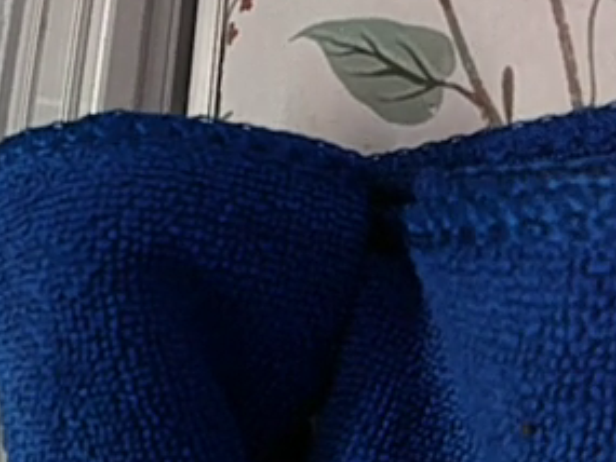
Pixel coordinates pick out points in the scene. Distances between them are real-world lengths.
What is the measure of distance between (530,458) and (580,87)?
0.044 meters

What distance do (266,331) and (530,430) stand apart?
29mm

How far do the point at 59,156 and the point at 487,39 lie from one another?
57 millimetres

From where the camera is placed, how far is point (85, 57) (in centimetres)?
18.1

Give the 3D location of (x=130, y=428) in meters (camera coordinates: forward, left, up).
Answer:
(0.067, 0.017, -0.019)

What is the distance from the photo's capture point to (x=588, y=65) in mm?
84

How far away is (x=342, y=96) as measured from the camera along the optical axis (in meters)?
0.113

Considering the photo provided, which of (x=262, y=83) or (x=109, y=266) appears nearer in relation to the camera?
(x=109, y=266)

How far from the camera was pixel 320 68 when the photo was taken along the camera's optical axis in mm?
117

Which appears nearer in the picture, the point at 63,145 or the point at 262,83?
the point at 63,145

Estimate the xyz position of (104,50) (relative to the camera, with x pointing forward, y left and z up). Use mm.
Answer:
(173, 49, 45)

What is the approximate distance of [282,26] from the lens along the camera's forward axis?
0.411ft

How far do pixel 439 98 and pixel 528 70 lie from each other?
14mm

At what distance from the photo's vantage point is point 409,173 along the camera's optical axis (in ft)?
0.284

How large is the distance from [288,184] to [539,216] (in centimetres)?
2.7

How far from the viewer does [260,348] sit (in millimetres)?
78

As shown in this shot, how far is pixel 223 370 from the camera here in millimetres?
77

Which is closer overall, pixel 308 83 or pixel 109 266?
pixel 109 266

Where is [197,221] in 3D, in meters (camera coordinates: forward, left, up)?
(0.073, 0.011, 0.001)

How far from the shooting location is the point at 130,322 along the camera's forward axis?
6.8 centimetres
